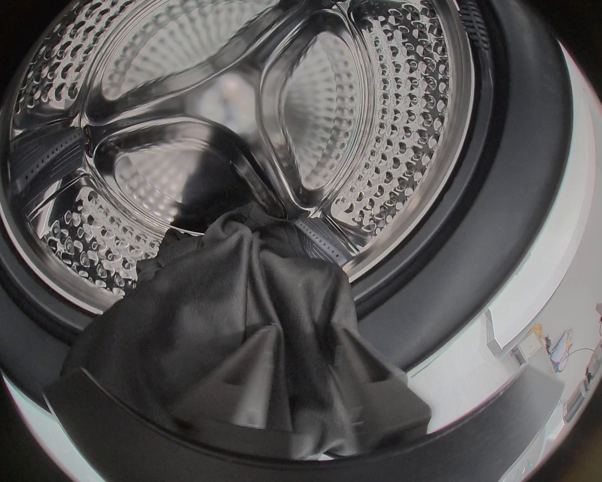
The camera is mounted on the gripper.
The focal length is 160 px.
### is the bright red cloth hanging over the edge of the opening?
the cloth hanging over the edge is black or dark grey, not bright red.

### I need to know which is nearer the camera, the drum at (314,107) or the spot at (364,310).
The spot at (364,310)

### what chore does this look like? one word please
laundry

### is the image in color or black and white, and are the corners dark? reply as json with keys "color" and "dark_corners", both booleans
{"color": true, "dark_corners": true}

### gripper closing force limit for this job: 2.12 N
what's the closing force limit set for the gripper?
the gripper's closing force limit is 2.12 N.

